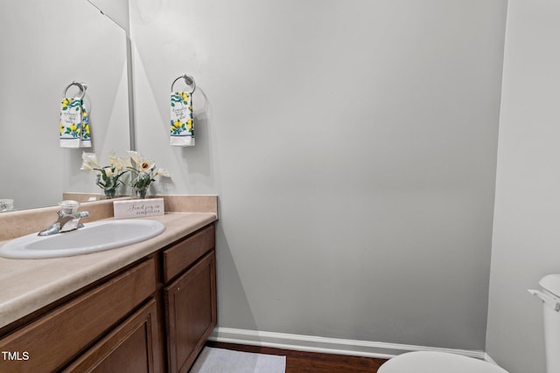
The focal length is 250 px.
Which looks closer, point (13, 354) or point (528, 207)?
point (13, 354)

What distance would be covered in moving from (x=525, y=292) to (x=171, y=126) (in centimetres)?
200

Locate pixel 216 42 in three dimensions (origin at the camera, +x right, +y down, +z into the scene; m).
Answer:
(-0.38, -0.87, 1.50)

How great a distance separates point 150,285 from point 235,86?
45.4 inches

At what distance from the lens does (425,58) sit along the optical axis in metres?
1.34

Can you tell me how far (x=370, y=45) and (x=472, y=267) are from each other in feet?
4.44

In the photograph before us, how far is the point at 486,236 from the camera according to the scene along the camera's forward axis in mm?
1362

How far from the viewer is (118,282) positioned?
30.8 inches

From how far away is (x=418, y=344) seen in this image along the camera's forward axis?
4.72 ft

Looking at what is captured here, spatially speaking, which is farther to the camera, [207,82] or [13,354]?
[207,82]

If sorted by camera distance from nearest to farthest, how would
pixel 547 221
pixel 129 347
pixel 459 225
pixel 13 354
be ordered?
1. pixel 13 354
2. pixel 129 347
3. pixel 547 221
4. pixel 459 225

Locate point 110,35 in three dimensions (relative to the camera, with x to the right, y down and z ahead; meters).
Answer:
(-0.99, -0.89, 1.46)

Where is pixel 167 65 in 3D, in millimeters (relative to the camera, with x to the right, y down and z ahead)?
(-704, -762, 1558)

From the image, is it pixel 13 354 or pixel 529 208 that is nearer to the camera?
pixel 13 354

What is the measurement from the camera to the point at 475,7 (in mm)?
1285

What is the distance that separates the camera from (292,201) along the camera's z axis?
1.49 m

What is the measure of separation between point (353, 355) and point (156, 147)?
1.77 meters

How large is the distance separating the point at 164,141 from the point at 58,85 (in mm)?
565

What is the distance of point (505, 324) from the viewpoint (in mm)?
1261

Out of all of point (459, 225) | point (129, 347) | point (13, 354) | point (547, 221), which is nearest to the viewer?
point (13, 354)

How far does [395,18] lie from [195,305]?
1.87 metres

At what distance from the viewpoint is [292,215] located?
4.91 feet

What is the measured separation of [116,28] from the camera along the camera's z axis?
1.49 m
